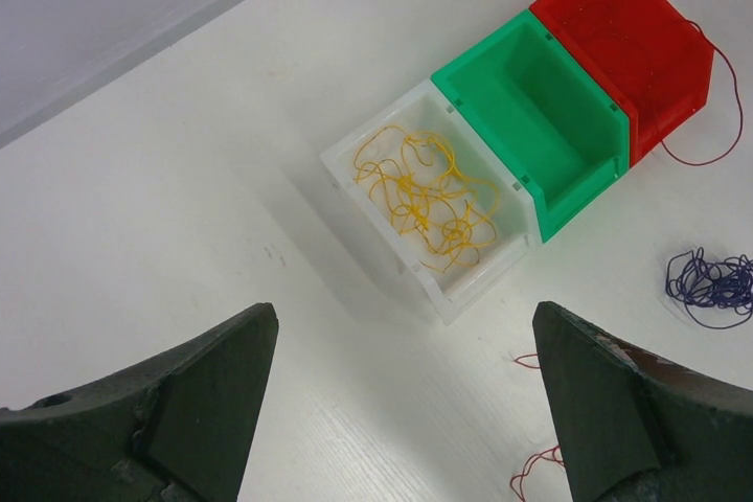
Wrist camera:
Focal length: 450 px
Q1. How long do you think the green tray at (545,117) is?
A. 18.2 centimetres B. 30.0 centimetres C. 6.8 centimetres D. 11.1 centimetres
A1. A. 18.2 centimetres

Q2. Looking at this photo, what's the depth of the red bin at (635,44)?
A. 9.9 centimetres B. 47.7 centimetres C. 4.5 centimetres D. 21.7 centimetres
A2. B. 47.7 centimetres

